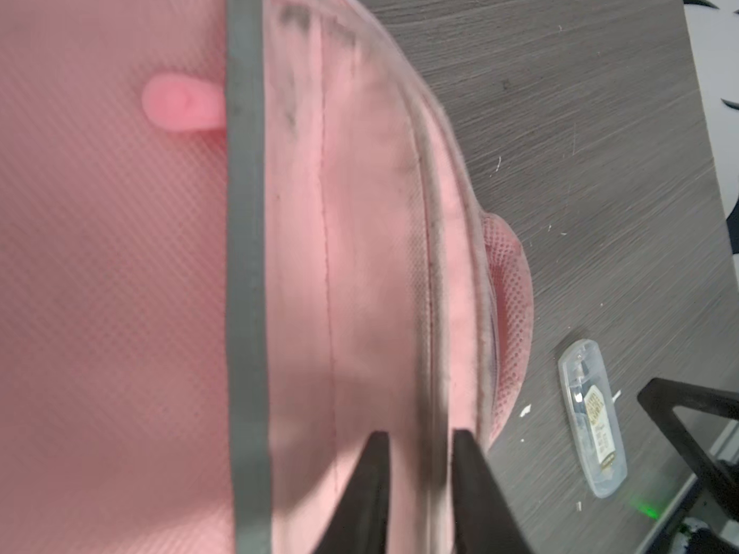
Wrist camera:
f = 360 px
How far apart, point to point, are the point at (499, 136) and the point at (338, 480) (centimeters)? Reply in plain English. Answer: The estimated distance from the point at (338, 480) to the point at (499, 136) is 24.6 cm.
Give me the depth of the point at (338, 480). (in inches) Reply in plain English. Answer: The depth of the point at (338, 480) is 5.4 in.
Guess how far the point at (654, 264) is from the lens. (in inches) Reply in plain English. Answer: The depth of the point at (654, 264) is 13.7 in.
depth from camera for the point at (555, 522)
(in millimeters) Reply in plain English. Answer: In this image, the depth of the point at (555, 522) is roughly 306 mm.
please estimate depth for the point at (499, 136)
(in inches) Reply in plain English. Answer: The camera is separated from the point at (499, 136) by 10.6 in.
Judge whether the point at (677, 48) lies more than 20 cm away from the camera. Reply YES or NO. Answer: YES
